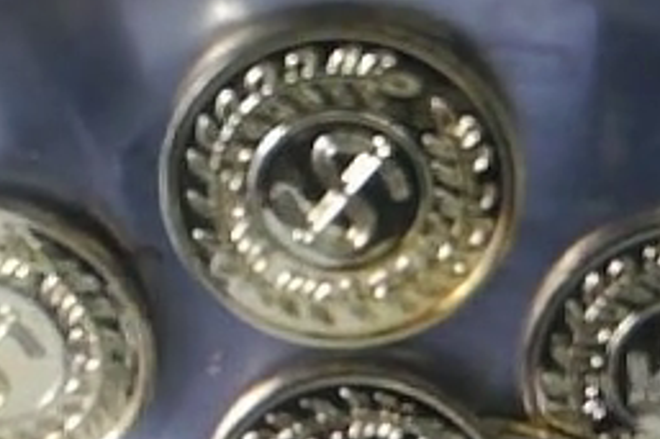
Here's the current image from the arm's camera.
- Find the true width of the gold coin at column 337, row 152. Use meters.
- Around 0.034 meters.
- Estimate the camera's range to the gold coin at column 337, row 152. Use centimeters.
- Around 12.0 centimeters.
